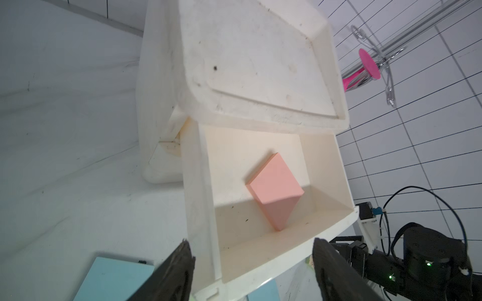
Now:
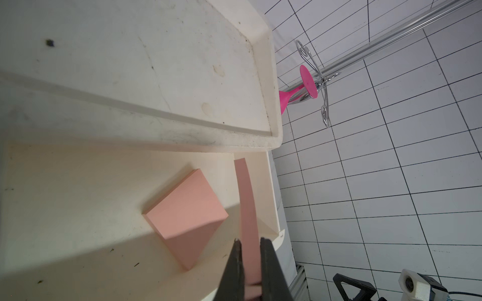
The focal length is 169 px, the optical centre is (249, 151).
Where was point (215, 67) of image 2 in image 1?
[289, 66]
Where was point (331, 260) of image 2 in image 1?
hidden
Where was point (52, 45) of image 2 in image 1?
[216, 69]
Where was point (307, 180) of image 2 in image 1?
[372, 170]
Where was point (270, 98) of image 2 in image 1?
[334, 85]
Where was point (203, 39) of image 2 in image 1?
[278, 46]
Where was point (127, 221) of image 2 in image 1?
[238, 188]
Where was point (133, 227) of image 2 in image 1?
[242, 193]
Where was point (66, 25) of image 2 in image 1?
[219, 57]
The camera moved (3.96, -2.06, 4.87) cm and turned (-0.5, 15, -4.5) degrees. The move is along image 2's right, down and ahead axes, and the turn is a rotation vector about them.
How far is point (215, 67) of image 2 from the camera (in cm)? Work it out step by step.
Same point in image 1: (289, 66)
Lens distortion: small, but non-square pixels can throw off triangulation
Depth by eye ≈ 18.9 cm
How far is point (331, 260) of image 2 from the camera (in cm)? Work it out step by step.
Same point in image 1: hidden, so can't triangulate
Depth by eye ≈ 65.3 cm
